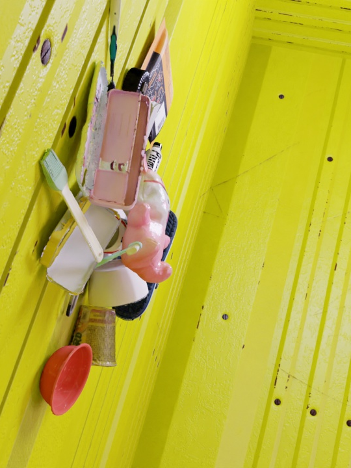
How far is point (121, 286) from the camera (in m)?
1.094
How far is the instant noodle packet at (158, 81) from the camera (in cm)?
122.9
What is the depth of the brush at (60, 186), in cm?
84.3
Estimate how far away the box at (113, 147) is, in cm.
88.7
